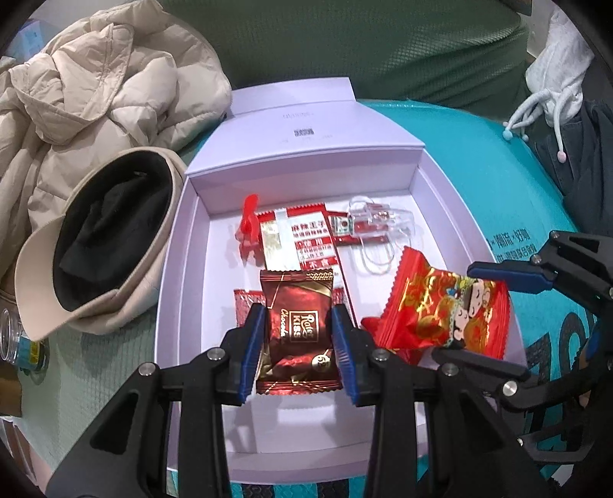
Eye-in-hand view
Query: Looking at this photo, is the chocolate pack at (297, 333) or pixel (192, 218) farther from where the picture was taken?
Result: pixel (192, 218)
Query: Looking at this photo, is pixel (293, 421) or the box at (180, 245) farther from where the picture was taken?
Result: the box at (180, 245)
Query: Looking at this photo, is pixel (132, 263) or pixel (414, 388) farther from where the picture was taken?
Result: pixel (132, 263)
Query: Looking at this photo, is pixel (312, 276) or pixel (112, 267) farther from where the picture was taken?
Result: pixel (112, 267)
Query: Find the distance between pixel (222, 221) and the camera.
Result: 225 millimetres
